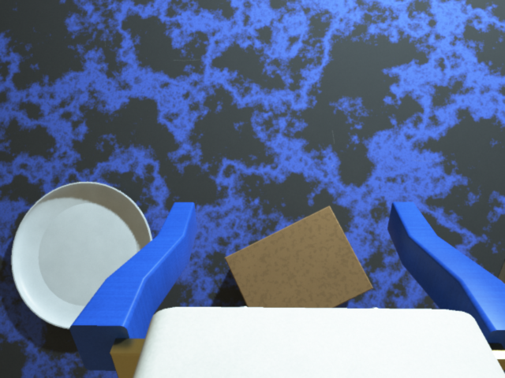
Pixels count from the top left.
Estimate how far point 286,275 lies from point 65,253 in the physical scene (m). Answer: 0.27 m
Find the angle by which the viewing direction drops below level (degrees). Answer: 81°
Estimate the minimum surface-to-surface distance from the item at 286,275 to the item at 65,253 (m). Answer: 0.09 m
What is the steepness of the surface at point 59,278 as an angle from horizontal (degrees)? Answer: 0°
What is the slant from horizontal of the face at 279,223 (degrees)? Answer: 0°
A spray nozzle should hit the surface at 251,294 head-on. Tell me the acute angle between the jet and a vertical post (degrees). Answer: 0°
